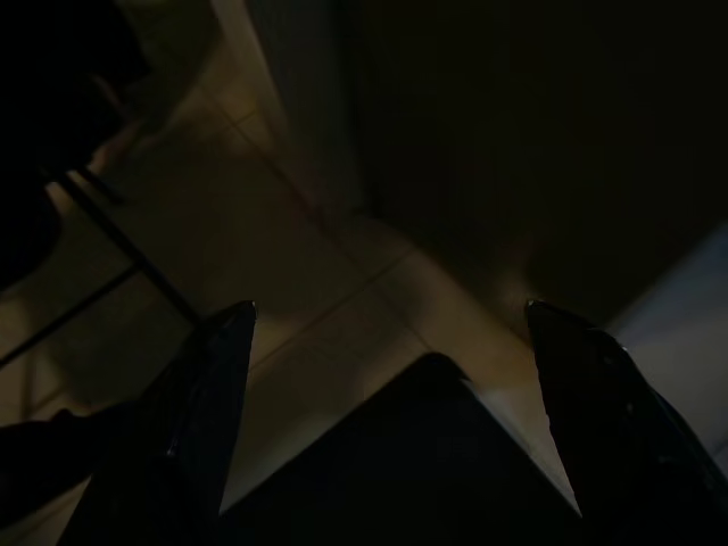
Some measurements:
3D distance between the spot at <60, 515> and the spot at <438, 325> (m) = 0.80
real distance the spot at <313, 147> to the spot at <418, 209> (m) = 0.22
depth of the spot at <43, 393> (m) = 0.95
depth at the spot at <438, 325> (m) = 0.92
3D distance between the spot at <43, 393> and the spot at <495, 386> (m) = 0.92
